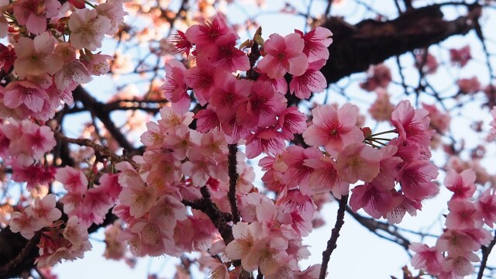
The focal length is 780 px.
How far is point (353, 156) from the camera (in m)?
0.42
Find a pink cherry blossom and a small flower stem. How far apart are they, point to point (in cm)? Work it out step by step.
Pink cherry blossom: at (333, 128), depth ≈ 44.7 cm
Small flower stem: at (232, 180), depth ≈ 48.0 cm
Gap across the image ≈ 6.7 cm
Depth gap = 48.0 - 44.7 = 3.3 cm
Straight-line distance = sqrt(gap across the image^2 + depth gap^2) = sqrt(6.7^2 + 3.3^2) = 7.5 cm
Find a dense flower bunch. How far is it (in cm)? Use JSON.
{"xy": [266, 137], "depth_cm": 44.6}
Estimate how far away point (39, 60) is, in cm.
47.4
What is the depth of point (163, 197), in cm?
47.0
